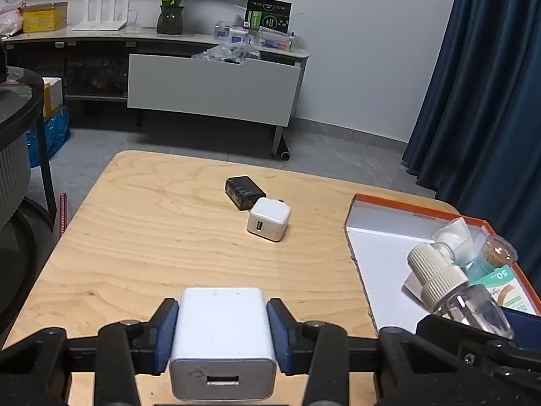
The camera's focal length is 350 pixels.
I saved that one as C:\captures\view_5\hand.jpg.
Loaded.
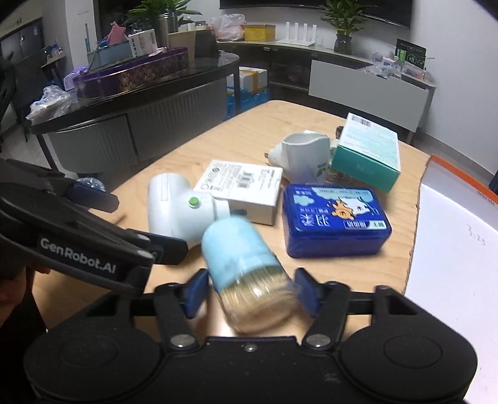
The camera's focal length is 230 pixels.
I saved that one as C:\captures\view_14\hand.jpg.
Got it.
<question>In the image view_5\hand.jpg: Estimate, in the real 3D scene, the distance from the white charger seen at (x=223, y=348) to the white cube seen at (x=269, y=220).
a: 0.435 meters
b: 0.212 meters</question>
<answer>b</answer>
